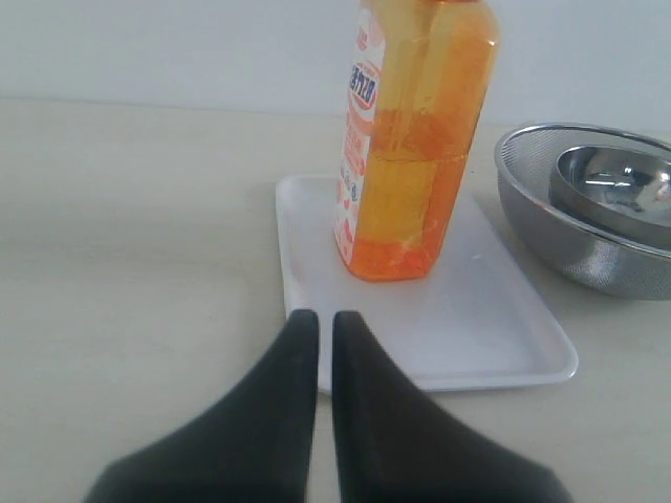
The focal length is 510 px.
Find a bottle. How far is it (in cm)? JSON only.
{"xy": [414, 146], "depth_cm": 34.3}
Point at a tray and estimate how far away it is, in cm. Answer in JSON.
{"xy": [472, 326], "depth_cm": 37.7}
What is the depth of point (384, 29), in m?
0.312
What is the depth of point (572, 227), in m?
0.385
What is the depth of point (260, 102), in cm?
65.2
